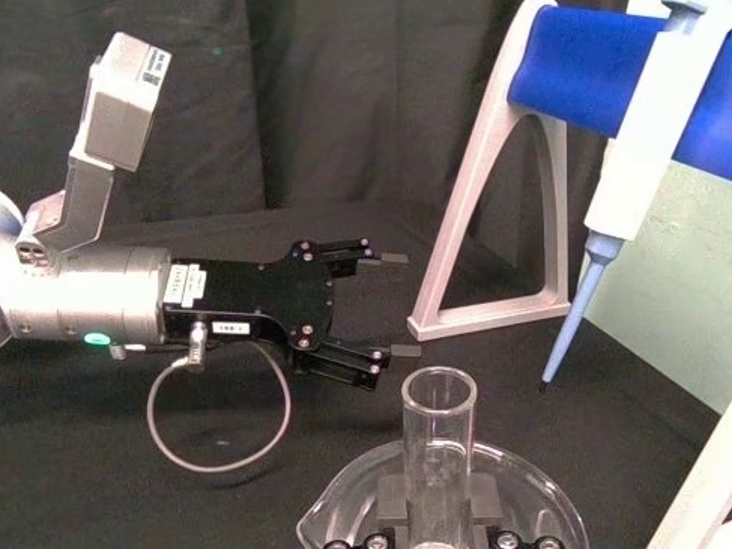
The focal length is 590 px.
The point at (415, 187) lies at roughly 85 cm from the camera.
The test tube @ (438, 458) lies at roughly 14 cm from the camera.
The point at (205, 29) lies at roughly 67 cm from the camera.
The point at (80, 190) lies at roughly 28 cm from the camera.
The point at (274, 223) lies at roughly 75 cm from the camera.
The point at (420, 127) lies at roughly 81 cm from the camera.
